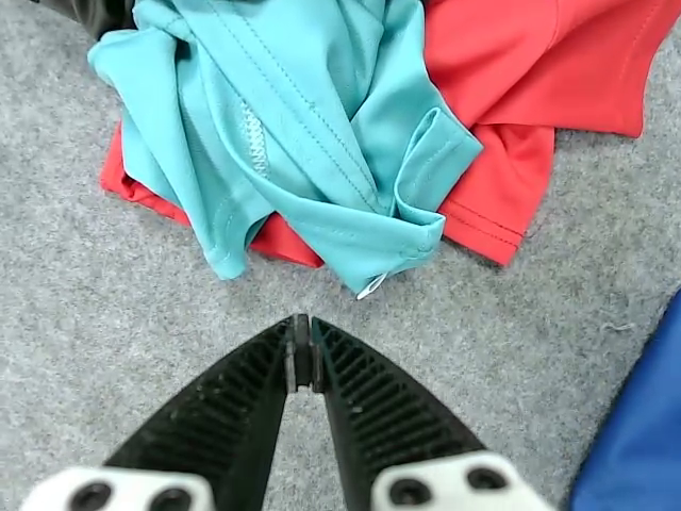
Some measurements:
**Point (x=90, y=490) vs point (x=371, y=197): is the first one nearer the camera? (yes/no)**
yes

